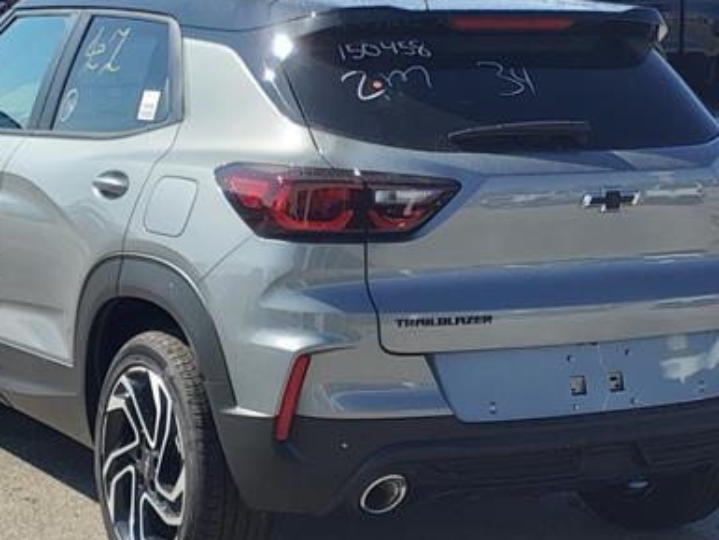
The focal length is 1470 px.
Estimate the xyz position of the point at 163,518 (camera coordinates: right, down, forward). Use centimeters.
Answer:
(-55, 70, 414)

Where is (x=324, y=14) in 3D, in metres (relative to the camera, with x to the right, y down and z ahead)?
(-0.09, -0.68, 3.91)

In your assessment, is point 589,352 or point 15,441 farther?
point 15,441

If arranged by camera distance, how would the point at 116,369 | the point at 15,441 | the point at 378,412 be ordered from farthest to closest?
the point at 15,441, the point at 116,369, the point at 378,412

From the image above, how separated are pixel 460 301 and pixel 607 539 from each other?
1.52m

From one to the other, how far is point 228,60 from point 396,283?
2.92 ft

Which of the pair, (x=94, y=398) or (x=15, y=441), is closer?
(x=94, y=398)

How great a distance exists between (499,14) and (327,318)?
1.03 m

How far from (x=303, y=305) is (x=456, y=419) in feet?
1.56

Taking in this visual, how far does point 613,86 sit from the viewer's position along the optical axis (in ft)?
13.6

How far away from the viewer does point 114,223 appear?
13.8 ft

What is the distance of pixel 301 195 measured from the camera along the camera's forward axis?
363 cm

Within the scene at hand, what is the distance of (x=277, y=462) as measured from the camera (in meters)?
3.67

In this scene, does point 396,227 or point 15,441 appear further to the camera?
point 15,441

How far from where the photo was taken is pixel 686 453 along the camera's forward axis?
3.95 m

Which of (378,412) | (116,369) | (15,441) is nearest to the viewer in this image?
(378,412)

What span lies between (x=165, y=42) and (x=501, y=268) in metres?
1.33

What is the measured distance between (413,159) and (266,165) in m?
0.37

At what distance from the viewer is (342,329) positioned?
3576mm

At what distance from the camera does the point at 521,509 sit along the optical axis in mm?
5065

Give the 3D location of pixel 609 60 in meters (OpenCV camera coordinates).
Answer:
(0.71, -0.59, 4.20)

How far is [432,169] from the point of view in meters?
3.70

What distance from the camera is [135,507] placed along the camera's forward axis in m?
4.30
